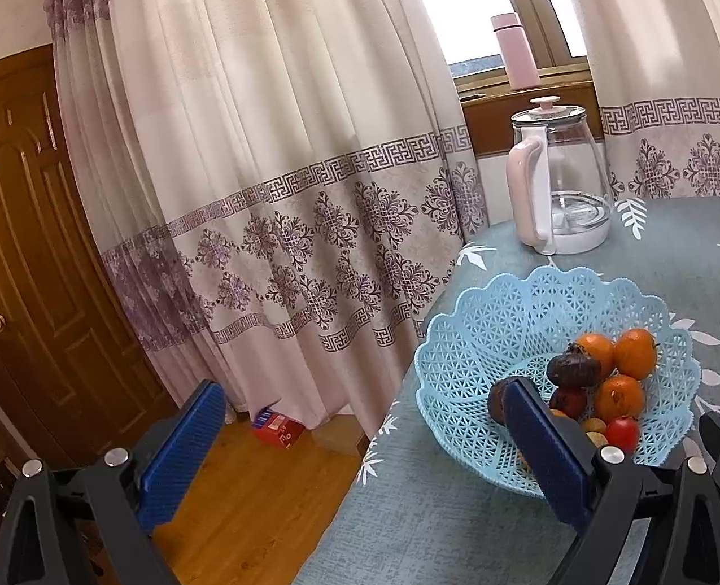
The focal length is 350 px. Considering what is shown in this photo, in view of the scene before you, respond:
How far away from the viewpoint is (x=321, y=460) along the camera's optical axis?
1.138 m

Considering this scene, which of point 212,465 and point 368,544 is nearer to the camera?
point 368,544

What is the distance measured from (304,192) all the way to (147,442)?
2.413ft

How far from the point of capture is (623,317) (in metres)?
0.238

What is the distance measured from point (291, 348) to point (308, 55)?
2.700 ft

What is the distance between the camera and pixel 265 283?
98.2cm

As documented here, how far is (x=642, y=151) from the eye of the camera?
435mm

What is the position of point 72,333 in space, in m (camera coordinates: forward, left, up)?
(1.129, 1.261, -0.187)

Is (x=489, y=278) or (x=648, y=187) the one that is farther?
(x=648, y=187)

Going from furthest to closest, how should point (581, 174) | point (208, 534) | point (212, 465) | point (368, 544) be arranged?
point (212, 465) → point (208, 534) → point (581, 174) → point (368, 544)

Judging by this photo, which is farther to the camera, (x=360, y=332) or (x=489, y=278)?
(x=360, y=332)

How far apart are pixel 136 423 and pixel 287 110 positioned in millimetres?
1545

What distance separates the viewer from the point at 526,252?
1.478ft

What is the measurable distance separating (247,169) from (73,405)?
4.252 feet

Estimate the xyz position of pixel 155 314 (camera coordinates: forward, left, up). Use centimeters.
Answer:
(119.6, 80.1, -8.8)

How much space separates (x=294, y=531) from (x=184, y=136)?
49.18 inches

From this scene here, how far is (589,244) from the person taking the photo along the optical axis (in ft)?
1.297

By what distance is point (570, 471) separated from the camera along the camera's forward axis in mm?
64

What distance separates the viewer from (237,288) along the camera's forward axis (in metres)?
1.112

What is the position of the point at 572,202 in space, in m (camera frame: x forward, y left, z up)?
(0.443, -0.321, 0.134)

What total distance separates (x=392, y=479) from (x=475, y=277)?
0.279 meters

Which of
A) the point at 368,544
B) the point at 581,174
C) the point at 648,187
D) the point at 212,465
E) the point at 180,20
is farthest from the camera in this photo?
the point at 212,465

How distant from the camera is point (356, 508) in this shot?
21.3 cm
